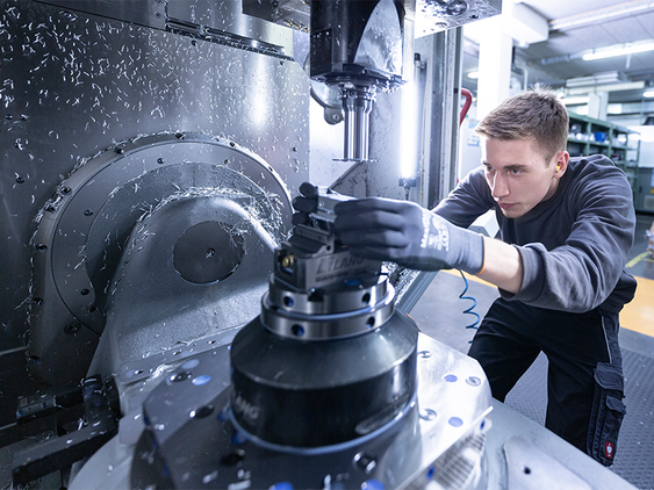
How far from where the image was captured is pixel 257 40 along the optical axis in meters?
0.98

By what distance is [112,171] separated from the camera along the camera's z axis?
31.8 inches

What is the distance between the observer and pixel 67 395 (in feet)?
2.31

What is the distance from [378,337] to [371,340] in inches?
0.6

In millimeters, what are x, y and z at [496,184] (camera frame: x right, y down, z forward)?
(506, -182, 1167)

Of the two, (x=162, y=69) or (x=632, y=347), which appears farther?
(x=632, y=347)

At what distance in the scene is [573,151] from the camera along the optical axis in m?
6.63

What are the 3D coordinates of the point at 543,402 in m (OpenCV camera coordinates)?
(1.04, 0.76, 1.88)

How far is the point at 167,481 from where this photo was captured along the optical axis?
0.45 metres

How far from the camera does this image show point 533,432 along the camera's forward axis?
0.62m

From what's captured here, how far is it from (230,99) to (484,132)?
0.72m

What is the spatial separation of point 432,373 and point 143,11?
893mm

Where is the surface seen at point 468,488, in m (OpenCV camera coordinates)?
(0.17, 0.30, 0.48)

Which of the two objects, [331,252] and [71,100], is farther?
[71,100]

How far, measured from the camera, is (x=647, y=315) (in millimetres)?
2922

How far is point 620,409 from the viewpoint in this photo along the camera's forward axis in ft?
3.54

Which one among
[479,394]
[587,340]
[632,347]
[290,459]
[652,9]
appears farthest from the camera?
[652,9]

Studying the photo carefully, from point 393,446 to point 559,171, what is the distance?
1092 millimetres

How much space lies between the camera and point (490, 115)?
120cm

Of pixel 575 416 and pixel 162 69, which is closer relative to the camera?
pixel 162 69

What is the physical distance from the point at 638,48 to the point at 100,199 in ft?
26.2

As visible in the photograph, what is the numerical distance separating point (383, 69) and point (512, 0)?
4606 mm

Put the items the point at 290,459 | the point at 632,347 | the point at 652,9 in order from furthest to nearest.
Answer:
the point at 652,9
the point at 632,347
the point at 290,459
